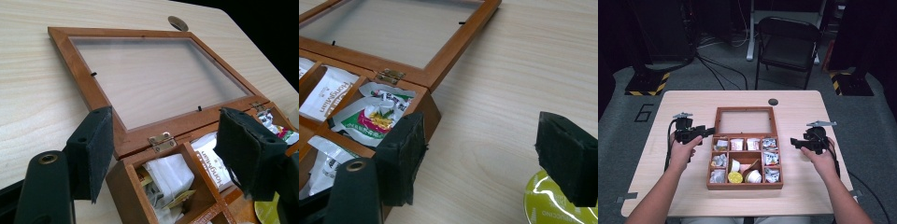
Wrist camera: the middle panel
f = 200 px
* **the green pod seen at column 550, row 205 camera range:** 0.12 metres
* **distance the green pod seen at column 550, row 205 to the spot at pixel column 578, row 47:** 0.19 metres
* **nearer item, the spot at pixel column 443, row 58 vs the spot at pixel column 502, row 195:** The spot at pixel column 502, row 195
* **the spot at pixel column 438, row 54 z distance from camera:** 0.20 metres
